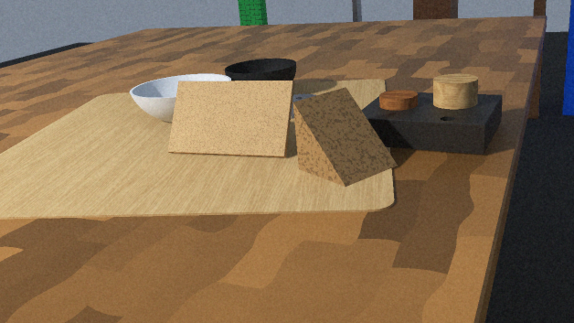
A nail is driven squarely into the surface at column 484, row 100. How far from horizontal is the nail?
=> 90°.
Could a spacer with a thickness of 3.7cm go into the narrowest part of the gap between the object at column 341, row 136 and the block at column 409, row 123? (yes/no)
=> No.
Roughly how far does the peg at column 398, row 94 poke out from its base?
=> 1.1cm.
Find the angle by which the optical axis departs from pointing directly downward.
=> 70°.
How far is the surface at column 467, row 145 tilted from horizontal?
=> 90°.
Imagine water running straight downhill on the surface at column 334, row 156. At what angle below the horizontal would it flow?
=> 46°.
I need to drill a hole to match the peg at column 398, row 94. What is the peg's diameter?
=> 3.9cm.
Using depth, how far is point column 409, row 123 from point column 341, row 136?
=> 8.0cm.
